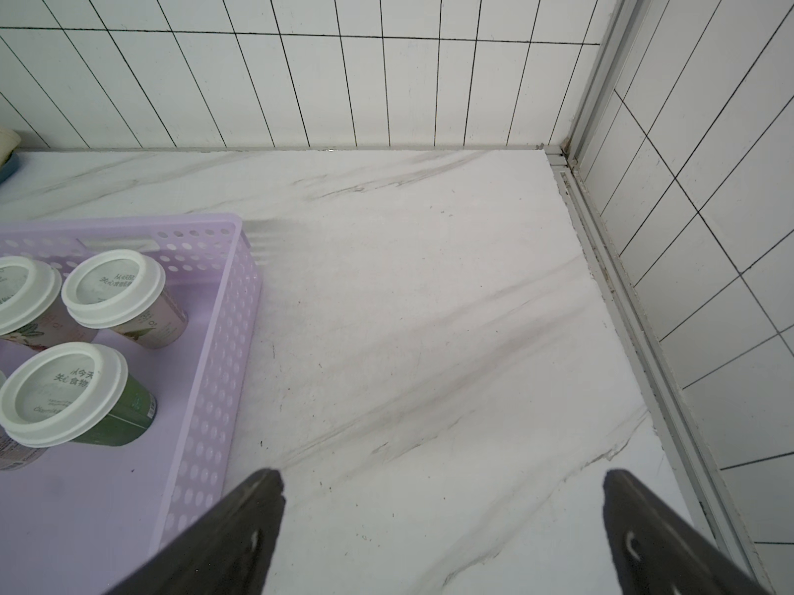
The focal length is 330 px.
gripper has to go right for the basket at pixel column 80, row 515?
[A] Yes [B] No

[B]

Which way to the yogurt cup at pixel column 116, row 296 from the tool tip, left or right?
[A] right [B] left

[B]

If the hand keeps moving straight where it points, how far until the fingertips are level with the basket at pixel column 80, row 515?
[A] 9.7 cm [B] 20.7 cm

[A]

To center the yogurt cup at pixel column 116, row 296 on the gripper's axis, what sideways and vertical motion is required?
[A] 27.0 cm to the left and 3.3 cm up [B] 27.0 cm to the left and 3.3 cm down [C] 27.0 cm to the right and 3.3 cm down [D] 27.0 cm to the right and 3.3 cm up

[B]

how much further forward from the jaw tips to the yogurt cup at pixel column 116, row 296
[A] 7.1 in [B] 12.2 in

[A]

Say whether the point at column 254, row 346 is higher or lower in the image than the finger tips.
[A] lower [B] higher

[B]

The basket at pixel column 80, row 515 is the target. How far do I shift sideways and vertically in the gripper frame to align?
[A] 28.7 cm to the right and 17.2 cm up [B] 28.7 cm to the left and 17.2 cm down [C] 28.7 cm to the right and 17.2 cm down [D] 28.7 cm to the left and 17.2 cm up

[B]

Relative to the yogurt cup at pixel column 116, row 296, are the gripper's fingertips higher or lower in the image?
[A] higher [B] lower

[B]

